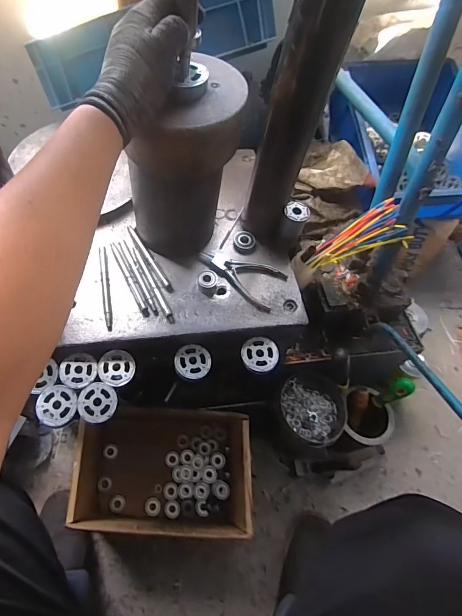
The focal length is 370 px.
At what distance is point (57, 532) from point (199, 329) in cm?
53.1

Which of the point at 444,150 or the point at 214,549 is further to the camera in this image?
the point at 214,549

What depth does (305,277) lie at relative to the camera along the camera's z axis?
0.664 metres

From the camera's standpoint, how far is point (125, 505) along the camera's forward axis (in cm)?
79.5

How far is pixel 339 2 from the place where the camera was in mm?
328

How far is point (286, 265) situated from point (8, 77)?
84.7cm

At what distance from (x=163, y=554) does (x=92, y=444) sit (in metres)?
0.288

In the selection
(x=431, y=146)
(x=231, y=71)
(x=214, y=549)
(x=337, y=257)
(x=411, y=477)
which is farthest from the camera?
(x=411, y=477)

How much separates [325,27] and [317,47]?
0.057ft

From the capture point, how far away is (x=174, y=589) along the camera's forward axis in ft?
2.540

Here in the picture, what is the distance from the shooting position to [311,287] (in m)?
0.708

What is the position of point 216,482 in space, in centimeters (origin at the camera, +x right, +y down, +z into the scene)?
(-4.1, 35.4, 81.9)

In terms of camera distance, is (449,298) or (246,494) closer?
(246,494)

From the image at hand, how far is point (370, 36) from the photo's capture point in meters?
0.945

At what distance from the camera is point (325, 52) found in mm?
364

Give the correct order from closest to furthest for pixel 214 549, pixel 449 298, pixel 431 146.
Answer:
pixel 431 146, pixel 214 549, pixel 449 298

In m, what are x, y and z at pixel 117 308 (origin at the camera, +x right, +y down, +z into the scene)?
(-0.170, -0.002, 0.524)

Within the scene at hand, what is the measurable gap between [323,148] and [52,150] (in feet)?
2.541

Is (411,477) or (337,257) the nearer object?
(337,257)

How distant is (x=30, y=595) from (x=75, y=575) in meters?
0.300

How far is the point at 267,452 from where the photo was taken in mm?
901

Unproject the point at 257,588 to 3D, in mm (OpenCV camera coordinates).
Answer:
(38, 533, 803)

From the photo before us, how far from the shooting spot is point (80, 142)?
260mm
